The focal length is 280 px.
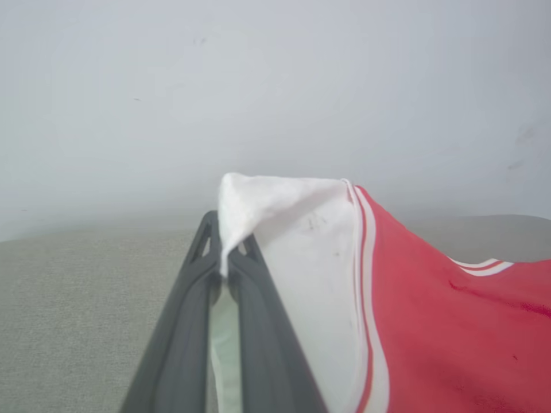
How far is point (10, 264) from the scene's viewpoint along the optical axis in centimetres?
33.9

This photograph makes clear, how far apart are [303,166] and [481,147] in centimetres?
40.7

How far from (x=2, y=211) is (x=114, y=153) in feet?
0.95

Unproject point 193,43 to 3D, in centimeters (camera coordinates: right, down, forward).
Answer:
(-12.6, -25.3, 41.1)

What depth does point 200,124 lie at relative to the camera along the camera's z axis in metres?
0.49

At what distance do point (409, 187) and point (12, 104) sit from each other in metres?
0.81

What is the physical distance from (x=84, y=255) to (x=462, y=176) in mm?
799

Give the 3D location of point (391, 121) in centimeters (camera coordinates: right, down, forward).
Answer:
(22.6, -16.8, 57.6)

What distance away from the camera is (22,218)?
1.711 feet

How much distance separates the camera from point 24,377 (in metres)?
0.23

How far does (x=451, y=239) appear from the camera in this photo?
1.647 ft

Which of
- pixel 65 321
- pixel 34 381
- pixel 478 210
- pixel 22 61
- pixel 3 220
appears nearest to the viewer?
pixel 34 381

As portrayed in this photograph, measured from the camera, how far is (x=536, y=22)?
1.699 ft

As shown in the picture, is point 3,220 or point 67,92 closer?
point 67,92

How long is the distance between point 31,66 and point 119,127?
0.15 metres

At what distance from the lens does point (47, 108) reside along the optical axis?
0.41m

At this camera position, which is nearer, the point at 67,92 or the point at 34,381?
the point at 34,381

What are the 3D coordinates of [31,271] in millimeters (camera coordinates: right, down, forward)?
(-328, 89, 335)

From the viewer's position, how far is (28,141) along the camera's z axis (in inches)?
17.09

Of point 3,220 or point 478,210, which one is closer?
point 3,220

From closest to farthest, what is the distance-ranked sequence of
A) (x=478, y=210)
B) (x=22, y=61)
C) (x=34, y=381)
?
(x=34, y=381)
(x=22, y=61)
(x=478, y=210)

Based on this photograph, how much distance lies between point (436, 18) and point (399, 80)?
0.345 ft

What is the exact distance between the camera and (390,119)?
57.2 cm
